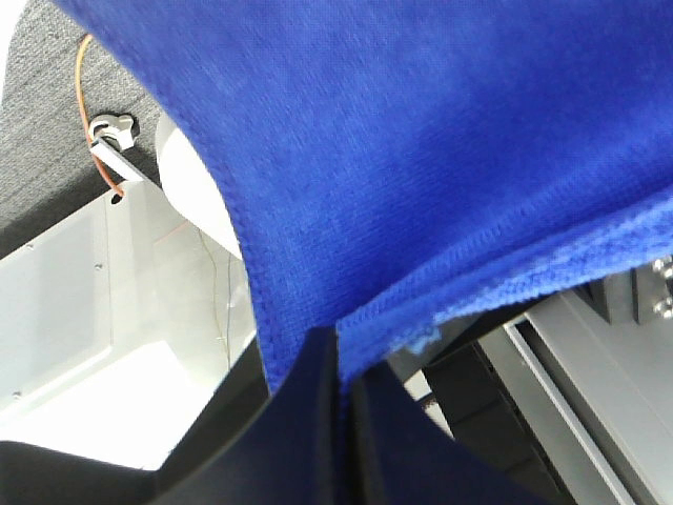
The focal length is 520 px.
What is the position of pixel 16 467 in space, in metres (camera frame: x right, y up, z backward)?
(-0.114, -0.086, -0.188)

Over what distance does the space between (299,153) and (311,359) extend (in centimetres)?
6.7

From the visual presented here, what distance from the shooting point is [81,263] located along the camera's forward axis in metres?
0.844

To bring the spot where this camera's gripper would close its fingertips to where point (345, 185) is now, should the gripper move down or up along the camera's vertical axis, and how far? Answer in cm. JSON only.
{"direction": "up", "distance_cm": 4.4}

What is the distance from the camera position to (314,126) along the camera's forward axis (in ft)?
0.486

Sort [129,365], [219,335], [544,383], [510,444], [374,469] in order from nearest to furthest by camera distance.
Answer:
[374,469] → [510,444] → [544,383] → [129,365] → [219,335]

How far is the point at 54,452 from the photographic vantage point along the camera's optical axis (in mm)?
204

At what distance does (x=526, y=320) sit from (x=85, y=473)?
265 millimetres

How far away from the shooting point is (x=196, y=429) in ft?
0.854

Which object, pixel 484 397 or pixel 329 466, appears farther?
pixel 484 397

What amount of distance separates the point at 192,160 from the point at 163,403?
549 millimetres

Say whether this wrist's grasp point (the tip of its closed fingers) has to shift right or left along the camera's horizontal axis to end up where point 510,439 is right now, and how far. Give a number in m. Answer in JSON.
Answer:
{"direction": "right", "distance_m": 0.096}

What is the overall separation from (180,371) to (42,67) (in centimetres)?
52.8

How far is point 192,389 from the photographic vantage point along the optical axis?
0.777 metres

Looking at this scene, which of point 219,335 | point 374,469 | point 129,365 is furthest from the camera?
point 219,335

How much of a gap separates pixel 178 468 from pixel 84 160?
85.1cm

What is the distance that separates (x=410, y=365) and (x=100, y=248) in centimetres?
69.5

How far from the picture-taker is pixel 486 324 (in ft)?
1.035

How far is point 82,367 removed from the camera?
27.88 inches

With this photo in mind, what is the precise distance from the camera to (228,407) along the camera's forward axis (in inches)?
10.26

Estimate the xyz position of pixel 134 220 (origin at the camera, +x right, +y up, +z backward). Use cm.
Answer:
(-33.0, 1.5, -85.8)

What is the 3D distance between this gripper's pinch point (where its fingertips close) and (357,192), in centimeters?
4.7

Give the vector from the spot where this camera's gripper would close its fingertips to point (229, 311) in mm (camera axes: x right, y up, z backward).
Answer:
(-184, -113, -794)

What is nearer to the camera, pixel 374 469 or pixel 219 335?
pixel 374 469

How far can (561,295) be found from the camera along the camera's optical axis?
318 millimetres

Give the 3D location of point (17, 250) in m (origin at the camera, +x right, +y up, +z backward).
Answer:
(-0.582, -0.039, -0.961)

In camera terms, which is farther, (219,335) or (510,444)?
(219,335)
